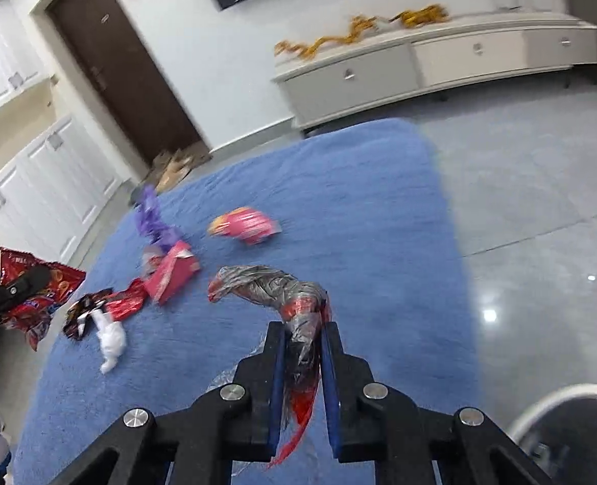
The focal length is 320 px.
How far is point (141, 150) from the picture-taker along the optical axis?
249.8 centimetres

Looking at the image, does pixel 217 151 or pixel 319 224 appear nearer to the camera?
pixel 319 224

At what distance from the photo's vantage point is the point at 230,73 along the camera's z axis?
1.515m

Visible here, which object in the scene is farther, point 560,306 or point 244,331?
point 560,306

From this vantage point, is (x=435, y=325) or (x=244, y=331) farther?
(x=244, y=331)

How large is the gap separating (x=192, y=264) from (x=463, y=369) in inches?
11.42

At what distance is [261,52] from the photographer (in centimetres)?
142.0

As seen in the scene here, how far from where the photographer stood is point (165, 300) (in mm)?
330

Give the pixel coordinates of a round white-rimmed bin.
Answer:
[582, 449]

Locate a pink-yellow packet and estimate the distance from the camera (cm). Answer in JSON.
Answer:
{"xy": [245, 224], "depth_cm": 32.3}

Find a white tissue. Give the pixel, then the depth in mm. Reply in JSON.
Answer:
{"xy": [113, 339], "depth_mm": 296}

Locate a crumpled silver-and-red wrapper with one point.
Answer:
[266,288]

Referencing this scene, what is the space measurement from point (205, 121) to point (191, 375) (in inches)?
69.71

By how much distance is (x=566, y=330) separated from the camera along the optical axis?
0.490 meters

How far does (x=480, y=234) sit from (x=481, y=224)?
0.038 metres

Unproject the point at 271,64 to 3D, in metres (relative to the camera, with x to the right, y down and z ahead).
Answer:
(-0.144, -0.943, 1.465)

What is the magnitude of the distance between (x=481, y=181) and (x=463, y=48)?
0.717m

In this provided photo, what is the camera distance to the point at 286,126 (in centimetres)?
171.0

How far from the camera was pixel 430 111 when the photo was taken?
136.8 cm

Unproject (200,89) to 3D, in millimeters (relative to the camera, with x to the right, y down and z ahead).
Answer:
(-557, -881, 1586)

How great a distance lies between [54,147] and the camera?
69.98 inches
